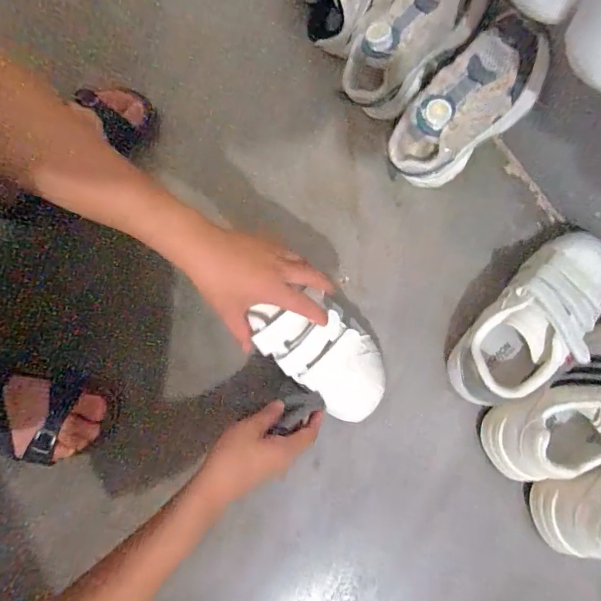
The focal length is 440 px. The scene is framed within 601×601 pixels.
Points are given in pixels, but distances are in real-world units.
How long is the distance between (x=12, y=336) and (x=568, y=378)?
599mm

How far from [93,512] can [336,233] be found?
0.419 meters

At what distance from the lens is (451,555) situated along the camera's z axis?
0.480m

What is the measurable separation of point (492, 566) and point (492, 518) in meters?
0.049

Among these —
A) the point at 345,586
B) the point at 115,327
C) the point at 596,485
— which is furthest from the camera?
the point at 115,327

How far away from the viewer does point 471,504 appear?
1.601ft

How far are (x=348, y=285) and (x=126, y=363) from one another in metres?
0.287

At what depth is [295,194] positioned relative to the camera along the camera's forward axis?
1.918 feet

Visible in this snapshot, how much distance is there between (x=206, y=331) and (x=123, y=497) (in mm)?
205

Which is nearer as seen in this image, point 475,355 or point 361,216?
point 475,355

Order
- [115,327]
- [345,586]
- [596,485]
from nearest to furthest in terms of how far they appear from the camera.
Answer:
[596,485] → [345,586] → [115,327]

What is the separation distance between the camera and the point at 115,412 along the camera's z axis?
52.9 centimetres

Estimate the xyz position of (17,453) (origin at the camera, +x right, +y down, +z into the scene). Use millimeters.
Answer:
(-300, 163, 489)

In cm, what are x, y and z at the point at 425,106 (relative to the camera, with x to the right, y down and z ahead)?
(13.4, -20.7, 45.3)

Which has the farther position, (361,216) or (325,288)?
(361,216)

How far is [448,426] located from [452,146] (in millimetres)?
322

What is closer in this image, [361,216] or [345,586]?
[345,586]

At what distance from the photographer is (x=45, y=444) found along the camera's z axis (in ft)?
1.650

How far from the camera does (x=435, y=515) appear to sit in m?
0.496

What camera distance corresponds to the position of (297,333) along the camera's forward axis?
46.0cm

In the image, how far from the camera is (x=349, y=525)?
1.663ft

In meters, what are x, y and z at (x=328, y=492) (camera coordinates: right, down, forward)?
(0.035, 0.227, 0.517)

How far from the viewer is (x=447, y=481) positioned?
0.500 metres
